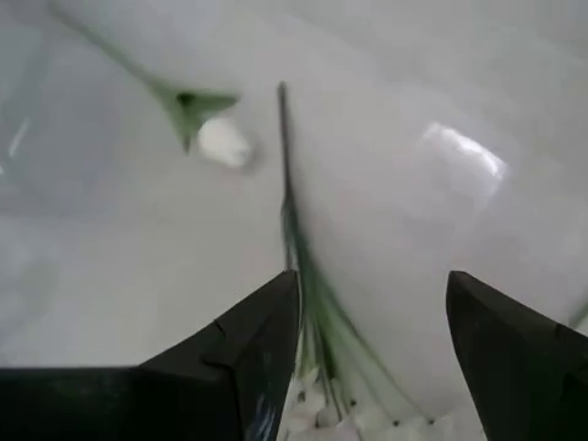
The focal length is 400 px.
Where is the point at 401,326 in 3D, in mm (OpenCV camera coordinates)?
(73, 72, 263)

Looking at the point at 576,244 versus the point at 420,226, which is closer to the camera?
the point at 576,244

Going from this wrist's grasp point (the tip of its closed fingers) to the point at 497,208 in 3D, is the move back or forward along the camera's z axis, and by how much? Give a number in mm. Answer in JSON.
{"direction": "forward", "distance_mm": 132}

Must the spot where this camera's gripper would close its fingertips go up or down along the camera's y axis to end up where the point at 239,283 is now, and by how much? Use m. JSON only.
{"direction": "down", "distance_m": 0.033}

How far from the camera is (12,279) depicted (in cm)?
48.1

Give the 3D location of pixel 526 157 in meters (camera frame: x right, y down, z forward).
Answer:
(0.146, -0.040, 0.233)

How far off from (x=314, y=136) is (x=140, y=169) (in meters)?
0.188

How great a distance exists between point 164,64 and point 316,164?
198 mm

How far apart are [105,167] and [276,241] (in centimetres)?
21.7

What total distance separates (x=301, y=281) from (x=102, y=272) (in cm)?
22.4

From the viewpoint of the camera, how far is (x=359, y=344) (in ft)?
0.910

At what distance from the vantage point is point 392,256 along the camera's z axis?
10.65 inches

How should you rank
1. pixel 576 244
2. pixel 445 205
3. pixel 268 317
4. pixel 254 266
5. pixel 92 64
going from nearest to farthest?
1. pixel 268 317
2. pixel 576 244
3. pixel 445 205
4. pixel 254 266
5. pixel 92 64

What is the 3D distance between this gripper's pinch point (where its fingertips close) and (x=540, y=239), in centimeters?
17.4

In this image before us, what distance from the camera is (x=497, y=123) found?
0.796ft

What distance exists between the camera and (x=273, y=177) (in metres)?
0.324

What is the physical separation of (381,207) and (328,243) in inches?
1.89

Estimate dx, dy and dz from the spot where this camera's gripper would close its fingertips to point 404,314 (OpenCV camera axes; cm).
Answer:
(5.3, 4.5, 15.6)

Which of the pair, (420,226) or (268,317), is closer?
(268,317)

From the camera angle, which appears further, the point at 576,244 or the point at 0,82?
the point at 0,82

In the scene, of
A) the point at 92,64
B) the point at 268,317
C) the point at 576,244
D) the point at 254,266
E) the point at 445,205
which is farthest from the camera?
the point at 92,64

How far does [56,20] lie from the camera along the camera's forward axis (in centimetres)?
47.7

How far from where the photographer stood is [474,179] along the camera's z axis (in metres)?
0.247

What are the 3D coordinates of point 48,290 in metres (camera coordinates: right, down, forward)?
(-0.261, 0.076, 0.452)

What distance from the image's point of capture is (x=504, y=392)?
71 mm

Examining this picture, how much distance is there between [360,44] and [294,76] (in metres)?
0.059

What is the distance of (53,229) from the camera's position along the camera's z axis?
1.491 feet
